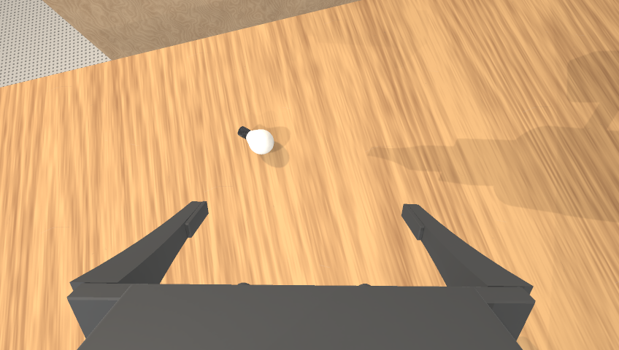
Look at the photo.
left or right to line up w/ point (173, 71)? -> My answer: left.
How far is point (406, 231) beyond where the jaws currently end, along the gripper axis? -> About 9.1 centimeters.
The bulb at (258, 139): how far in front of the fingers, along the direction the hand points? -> 13.4 centimeters forward.
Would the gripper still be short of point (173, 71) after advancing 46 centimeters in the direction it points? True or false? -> false
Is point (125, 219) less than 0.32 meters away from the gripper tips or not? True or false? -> true
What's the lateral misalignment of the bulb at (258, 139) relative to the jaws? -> 5.1 centimeters left, approximately.
